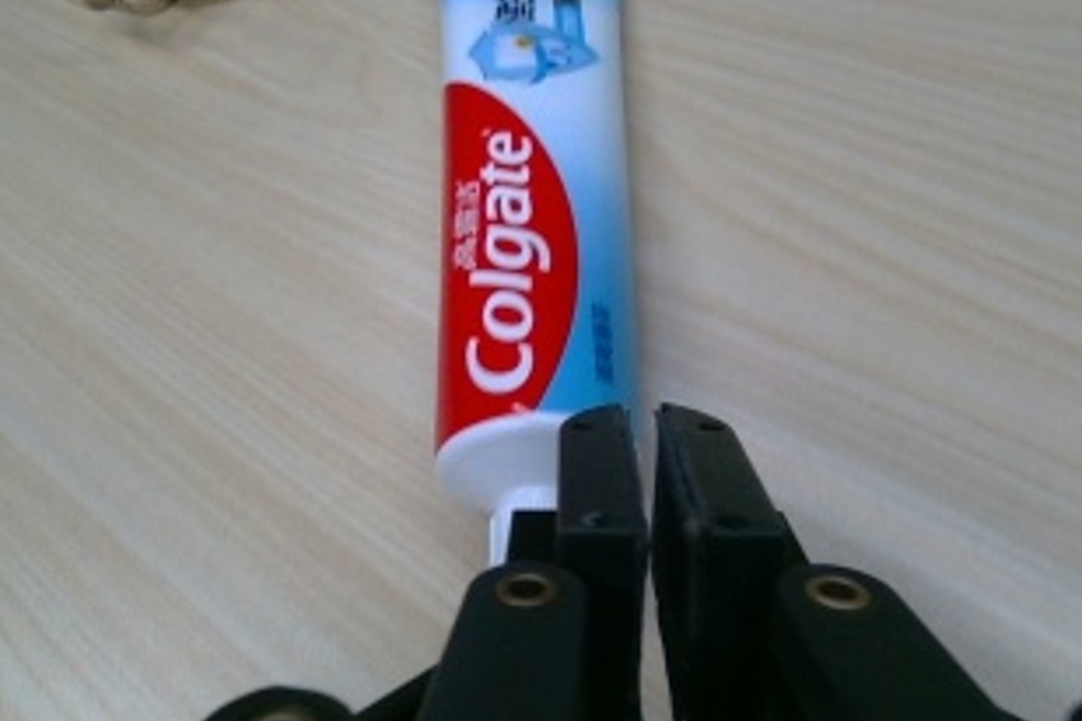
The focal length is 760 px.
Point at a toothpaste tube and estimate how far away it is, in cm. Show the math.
Pixel: (533, 292)
Opposite edges: (446, 276), (628, 276)
Apparent size = 628 − 446 = 182 px
Real size ≈ 3.6 cm
Distance from the camera = focal length × real size / apparent size = 760 × 3.6 / 182 = 15.0 cm
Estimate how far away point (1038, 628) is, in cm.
13.6
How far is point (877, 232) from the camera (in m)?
0.181
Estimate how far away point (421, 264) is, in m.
0.194
